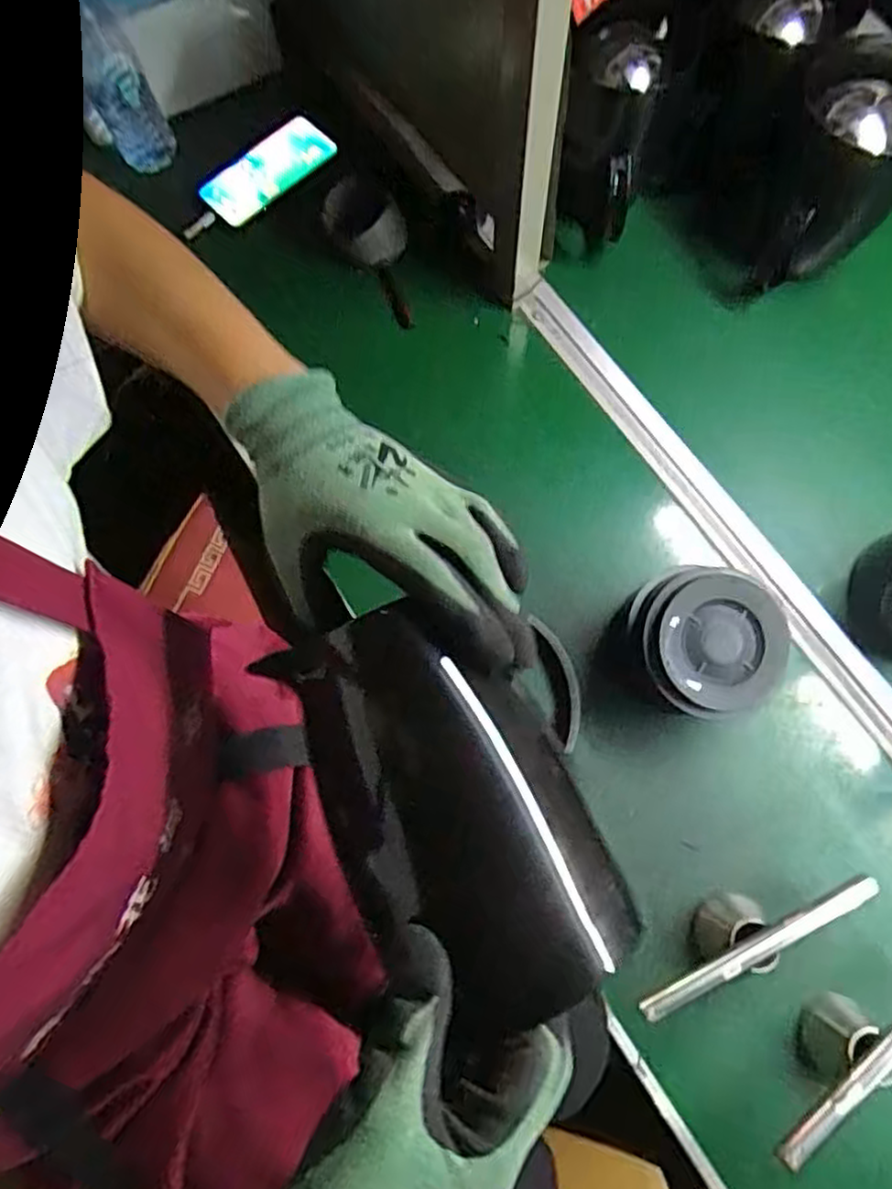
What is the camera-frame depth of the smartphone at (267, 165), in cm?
82.3
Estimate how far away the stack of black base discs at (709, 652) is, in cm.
62.3
